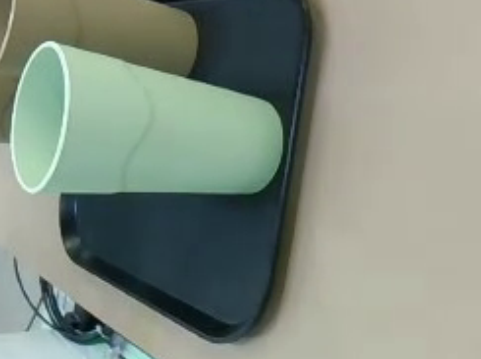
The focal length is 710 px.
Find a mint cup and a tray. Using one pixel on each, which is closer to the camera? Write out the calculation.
Mint cup: pixel (103, 124), depth ≈ 37.7 cm
Tray: pixel (195, 256), depth ≈ 54.5 cm
Compare the depths: 37.7 < 54.5
Closer to the camera: mint cup
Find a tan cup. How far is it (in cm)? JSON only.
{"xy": [34, 4], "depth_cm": 45.9}
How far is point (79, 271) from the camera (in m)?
0.71
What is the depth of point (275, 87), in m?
0.47
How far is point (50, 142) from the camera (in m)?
0.44
